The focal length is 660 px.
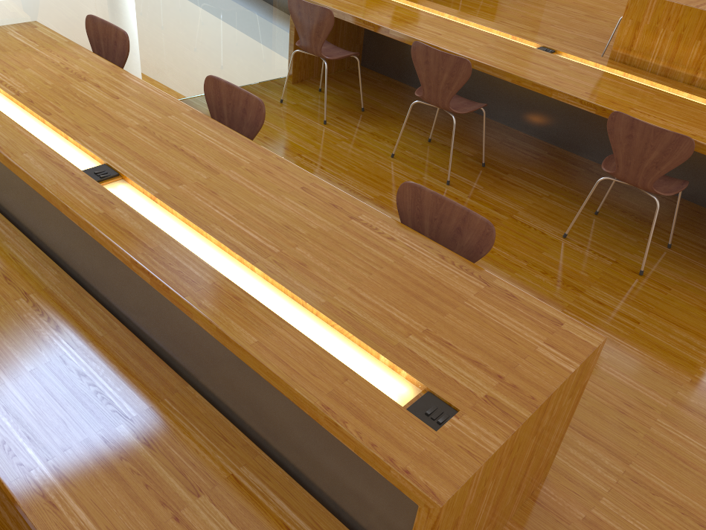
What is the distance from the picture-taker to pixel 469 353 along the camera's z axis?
1.68 metres

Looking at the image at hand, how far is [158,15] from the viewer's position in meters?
3.88

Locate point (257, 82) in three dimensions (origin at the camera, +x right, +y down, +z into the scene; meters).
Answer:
(-0.67, -1.27, 4.62)

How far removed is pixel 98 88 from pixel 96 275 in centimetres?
104

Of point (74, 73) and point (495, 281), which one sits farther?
point (74, 73)

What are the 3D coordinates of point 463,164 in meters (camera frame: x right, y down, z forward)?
(0.65, -0.59, 3.91)

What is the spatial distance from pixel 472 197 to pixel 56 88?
2100mm

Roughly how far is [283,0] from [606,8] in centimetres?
314

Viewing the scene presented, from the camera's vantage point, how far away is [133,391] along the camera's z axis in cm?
187

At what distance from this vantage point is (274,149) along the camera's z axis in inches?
151

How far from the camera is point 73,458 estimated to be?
5.49ft

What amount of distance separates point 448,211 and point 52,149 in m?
1.40

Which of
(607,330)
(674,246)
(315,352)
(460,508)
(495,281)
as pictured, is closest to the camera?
(460,508)

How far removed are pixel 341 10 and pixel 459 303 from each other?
2.87m

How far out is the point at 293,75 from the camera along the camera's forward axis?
15.3ft

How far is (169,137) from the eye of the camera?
2.49 m

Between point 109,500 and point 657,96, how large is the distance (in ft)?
10.4

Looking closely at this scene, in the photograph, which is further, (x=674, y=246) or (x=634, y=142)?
(x=674, y=246)

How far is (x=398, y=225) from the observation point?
214 cm

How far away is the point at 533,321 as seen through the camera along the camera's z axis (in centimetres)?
180

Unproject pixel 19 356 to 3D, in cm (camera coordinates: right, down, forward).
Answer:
(-98, 27, 194)

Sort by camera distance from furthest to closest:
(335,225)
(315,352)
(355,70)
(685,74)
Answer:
(355,70)
(685,74)
(335,225)
(315,352)

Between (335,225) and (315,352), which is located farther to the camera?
(335,225)
